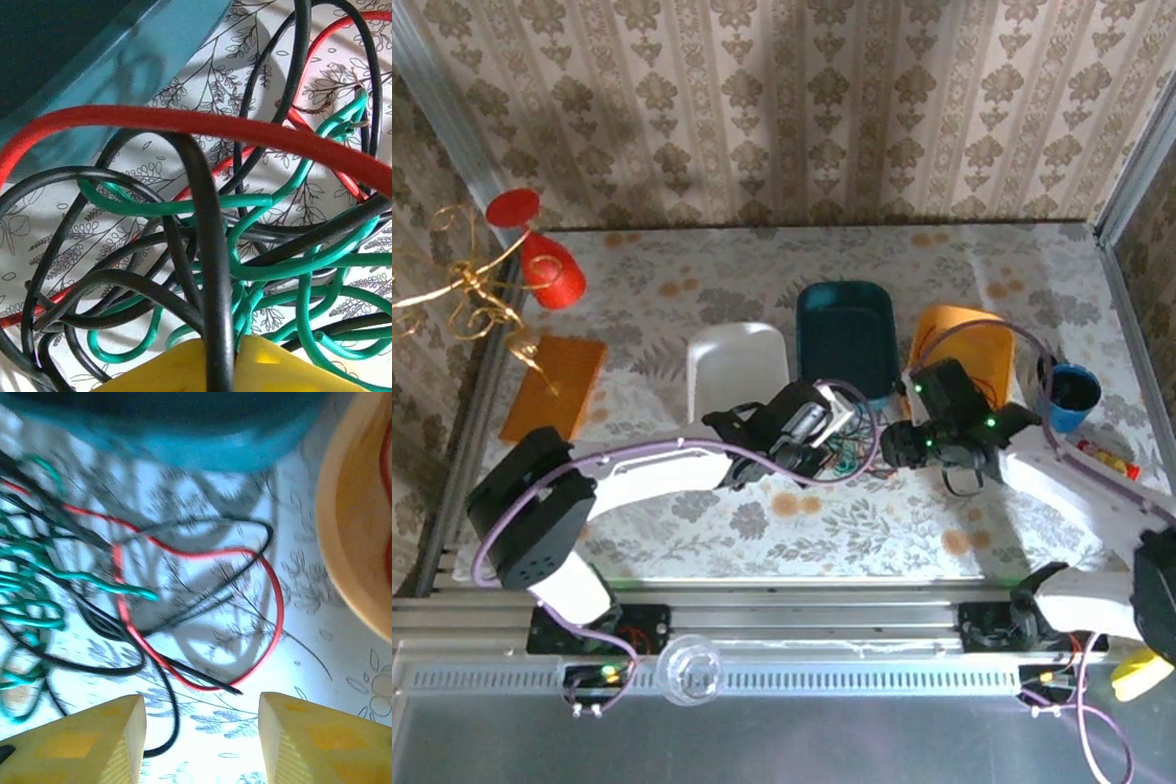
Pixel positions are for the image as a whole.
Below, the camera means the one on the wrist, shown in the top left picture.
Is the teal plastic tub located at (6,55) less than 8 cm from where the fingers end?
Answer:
no
